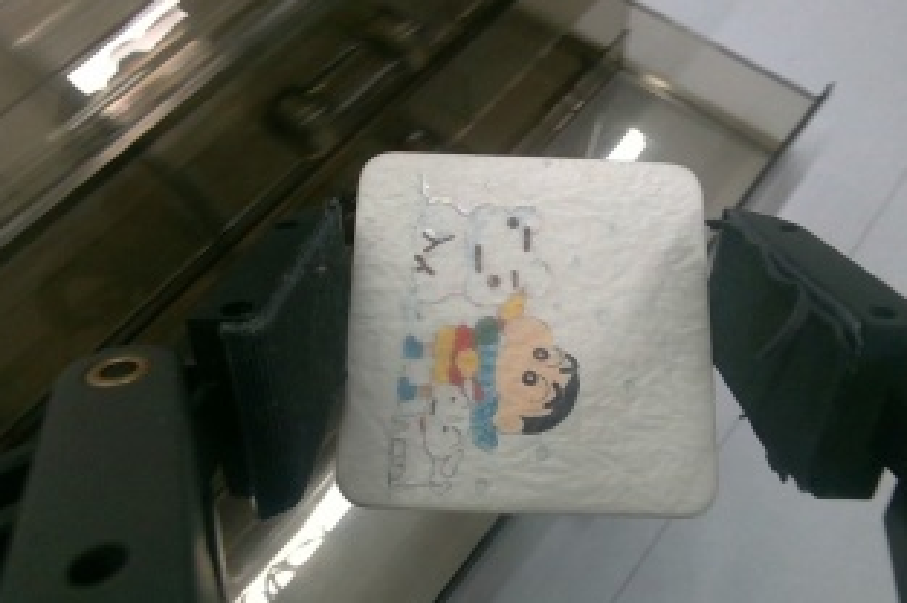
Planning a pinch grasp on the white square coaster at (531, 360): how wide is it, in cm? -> I'd estimate 5.5 centimeters.
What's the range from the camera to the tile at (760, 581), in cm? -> I'd say 15.3 centimeters.
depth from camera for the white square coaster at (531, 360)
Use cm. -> Looks like 9.5 centimeters.
